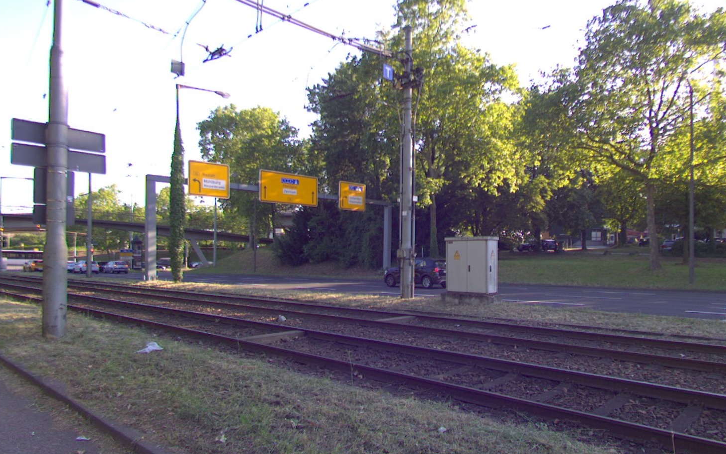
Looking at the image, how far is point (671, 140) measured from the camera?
25.1 meters

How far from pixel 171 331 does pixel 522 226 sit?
41.7 meters

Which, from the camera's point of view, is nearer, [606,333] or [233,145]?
[606,333]

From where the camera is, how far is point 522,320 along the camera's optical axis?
10693 mm

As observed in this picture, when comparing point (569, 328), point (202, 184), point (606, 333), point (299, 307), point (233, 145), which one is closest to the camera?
point (606, 333)

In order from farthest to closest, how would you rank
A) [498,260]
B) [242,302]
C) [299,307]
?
[242,302], [299,307], [498,260]

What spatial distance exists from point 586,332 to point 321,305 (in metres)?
8.27

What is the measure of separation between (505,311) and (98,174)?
900 centimetres

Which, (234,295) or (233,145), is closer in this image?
(234,295)

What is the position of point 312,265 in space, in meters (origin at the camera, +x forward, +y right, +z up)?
(49.70, -4.90, -3.80)

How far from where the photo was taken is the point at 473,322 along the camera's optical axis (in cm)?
1058

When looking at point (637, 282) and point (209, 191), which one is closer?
point (637, 282)

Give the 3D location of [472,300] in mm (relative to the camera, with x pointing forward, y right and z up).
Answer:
(12738, 2885, -1865)

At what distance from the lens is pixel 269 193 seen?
32.8 m

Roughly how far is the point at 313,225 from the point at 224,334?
39.3 metres

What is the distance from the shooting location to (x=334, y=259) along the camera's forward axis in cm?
4738

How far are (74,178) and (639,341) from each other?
10245 millimetres

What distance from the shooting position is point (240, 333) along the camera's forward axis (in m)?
10.1

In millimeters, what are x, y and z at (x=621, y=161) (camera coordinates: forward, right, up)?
(32720, 17591, 4319)

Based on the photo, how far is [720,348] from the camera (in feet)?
24.3

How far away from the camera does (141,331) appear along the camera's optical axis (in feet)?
31.1

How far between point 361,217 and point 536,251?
839 inches

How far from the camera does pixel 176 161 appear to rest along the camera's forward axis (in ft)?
84.8
